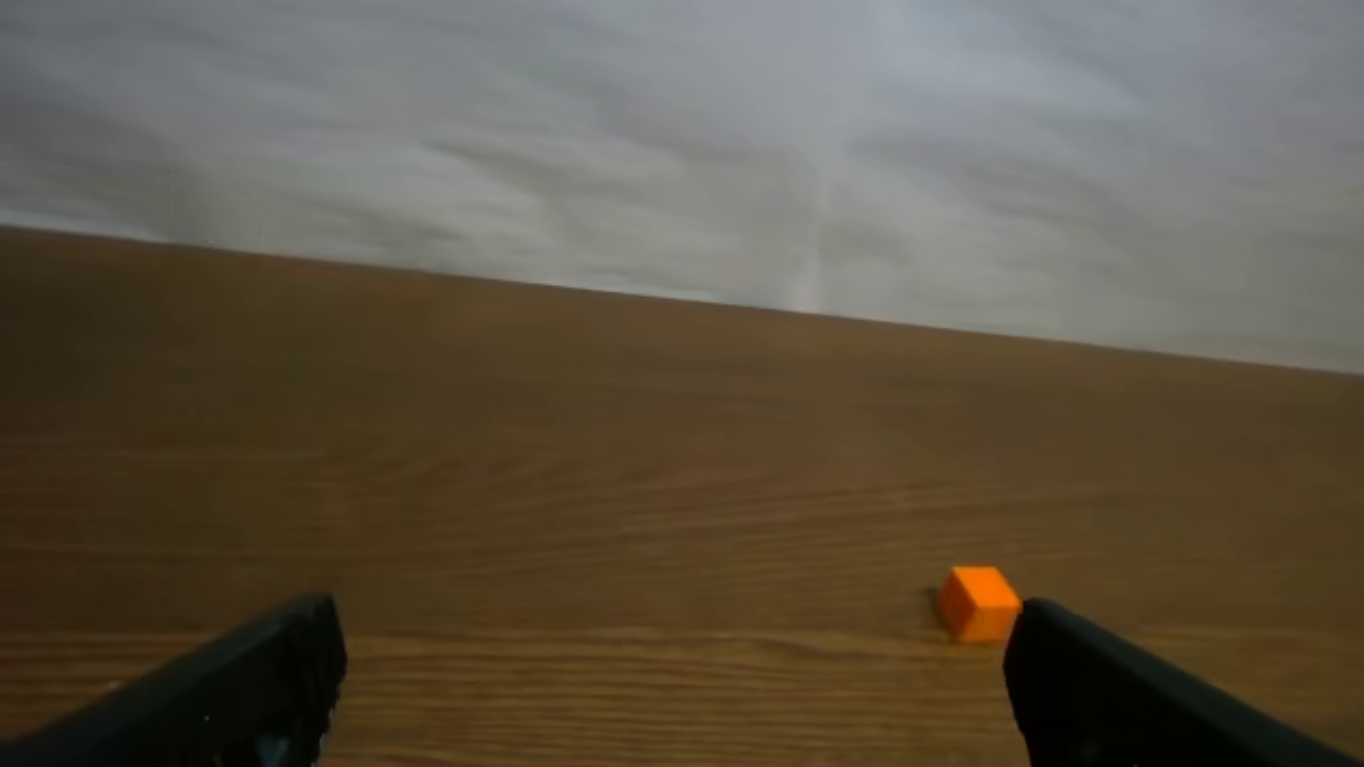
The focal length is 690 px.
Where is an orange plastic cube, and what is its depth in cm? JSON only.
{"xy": [977, 599], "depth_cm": 33.9}
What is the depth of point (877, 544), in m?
0.400
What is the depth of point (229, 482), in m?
0.352
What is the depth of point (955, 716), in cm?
30.4
